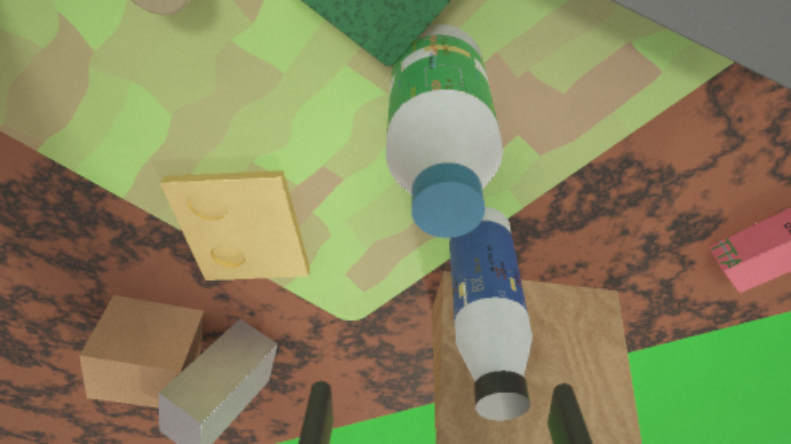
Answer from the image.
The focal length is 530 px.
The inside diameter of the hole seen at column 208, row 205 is 28 mm.
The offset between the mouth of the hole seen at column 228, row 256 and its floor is 5 mm.
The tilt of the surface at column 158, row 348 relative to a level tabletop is 90 deg.
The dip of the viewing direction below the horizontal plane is 48 deg.
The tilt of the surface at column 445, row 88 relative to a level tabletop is 90 deg.
